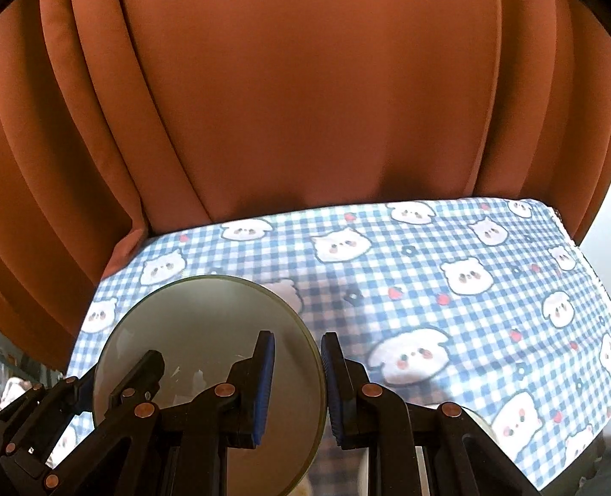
The estimated depth of the point at (x=137, y=151) from the camera is 35.8 centimeters.
From the camera's viewpoint, the farther of the point at (x=247, y=126) and the point at (x=291, y=246) is the point at (x=291, y=246).
The photo places the point at (x=181, y=187) at a depth of 44.4 centimeters.
The distance from the camera to the point at (x=298, y=355) is 10.8 centimeters.
Depth comparison of the point at (x=238, y=218) and the point at (x=369, y=251): the farther is the point at (x=238, y=218).
Straight-line distance, the point at (x=238, y=218) to the point at (x=137, y=151): 25.0 centimeters.
